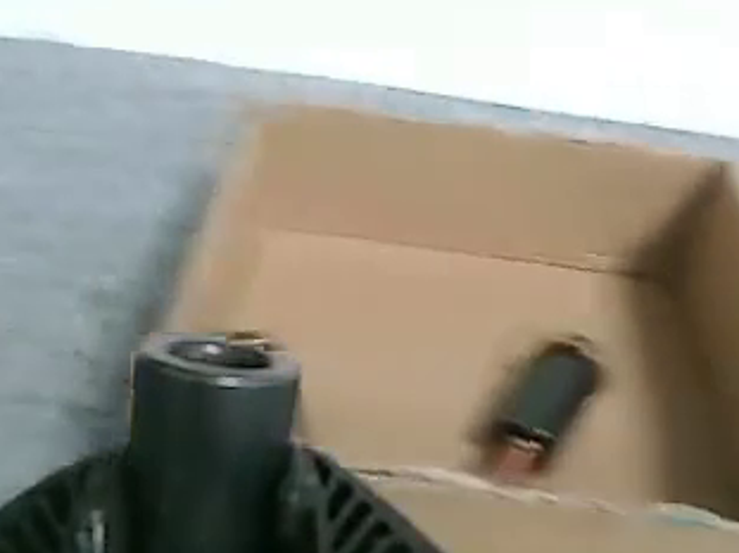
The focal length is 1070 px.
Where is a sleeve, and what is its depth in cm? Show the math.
Position in the image: (205, 445)
Edges: (112, 493), (276, 519)
Size in pixels = sqrt((276 - 112)**2 + (519 - 493)**2) = 166 px
True size ~ 1.9 cm
Depth = focal length * true size / size in pixels = 1070 * 1.9 / 166 = 12.2 cm
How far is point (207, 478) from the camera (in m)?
0.117
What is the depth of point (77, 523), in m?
0.110
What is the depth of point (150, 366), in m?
0.120
